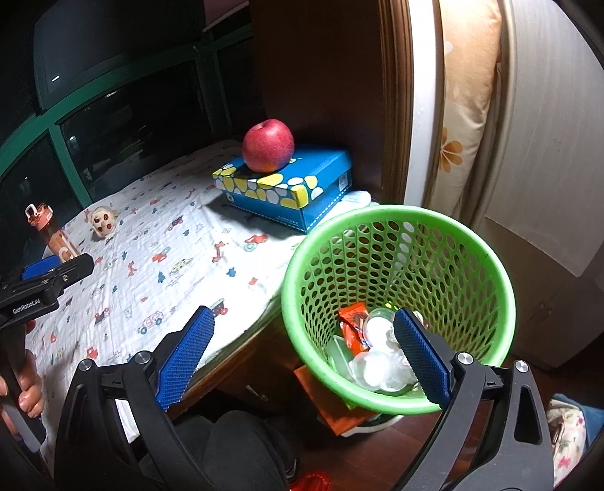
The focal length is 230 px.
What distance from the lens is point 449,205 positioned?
60.6cm

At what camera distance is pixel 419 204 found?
2.309 feet

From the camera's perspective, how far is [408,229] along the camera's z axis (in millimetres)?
317

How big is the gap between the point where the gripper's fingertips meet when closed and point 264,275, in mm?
191

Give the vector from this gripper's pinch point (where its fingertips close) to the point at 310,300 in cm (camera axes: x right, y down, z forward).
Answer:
(0.7, 3.4, 15.7)

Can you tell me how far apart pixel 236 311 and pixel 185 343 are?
0.20m

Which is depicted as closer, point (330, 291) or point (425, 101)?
point (330, 291)

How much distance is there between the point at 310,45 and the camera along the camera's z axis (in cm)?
29.2

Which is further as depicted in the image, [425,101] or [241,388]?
[425,101]

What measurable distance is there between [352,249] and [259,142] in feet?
0.69

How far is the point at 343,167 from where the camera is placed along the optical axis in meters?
0.38

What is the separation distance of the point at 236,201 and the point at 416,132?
42.4cm

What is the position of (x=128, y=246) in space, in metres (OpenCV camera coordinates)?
(-0.416, 0.005, 0.438)

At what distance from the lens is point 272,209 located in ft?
1.23

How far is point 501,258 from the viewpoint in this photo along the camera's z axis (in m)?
0.46

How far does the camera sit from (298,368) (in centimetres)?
48.1

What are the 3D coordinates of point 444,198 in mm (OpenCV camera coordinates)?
(423, -138, 601)

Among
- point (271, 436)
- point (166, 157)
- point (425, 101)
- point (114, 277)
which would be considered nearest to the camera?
point (271, 436)

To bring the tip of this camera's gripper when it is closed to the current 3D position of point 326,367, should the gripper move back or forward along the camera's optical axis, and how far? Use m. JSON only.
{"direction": "forward", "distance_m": 0.042}

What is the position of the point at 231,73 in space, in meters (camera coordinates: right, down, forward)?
(-0.264, -0.621, 0.650)

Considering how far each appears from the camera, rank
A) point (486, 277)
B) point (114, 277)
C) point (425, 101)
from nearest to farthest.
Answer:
1. point (486, 277)
2. point (114, 277)
3. point (425, 101)

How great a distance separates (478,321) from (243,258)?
0.35 metres

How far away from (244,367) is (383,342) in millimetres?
236

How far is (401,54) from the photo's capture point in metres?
0.23

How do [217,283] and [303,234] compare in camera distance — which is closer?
[217,283]

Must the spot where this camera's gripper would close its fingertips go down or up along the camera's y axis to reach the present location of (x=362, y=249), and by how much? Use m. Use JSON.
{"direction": "up", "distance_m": 0.028}

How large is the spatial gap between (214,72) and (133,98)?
12.93 inches
